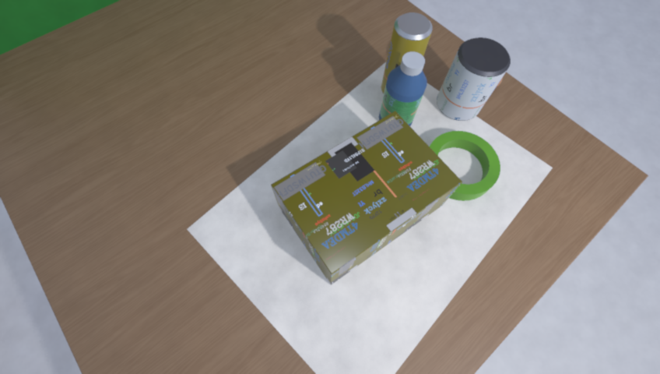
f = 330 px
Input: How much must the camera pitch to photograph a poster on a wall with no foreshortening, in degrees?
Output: 65
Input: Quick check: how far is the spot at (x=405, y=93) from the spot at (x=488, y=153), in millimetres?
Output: 162
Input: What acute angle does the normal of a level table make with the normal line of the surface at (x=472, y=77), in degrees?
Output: 89
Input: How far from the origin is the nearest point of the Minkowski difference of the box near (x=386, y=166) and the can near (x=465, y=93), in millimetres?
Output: 113
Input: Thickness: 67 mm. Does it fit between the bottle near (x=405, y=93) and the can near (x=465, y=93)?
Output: No.
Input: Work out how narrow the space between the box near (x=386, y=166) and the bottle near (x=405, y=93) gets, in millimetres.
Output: 24
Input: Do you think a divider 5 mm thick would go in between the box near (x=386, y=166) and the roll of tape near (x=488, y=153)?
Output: Yes.
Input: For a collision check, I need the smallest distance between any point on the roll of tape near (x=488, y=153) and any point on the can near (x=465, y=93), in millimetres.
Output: 35
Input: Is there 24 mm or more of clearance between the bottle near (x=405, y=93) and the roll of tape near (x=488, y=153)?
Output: Yes.
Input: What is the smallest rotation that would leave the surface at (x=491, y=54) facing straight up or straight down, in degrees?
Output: 0
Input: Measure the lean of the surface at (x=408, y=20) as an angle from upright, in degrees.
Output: 90
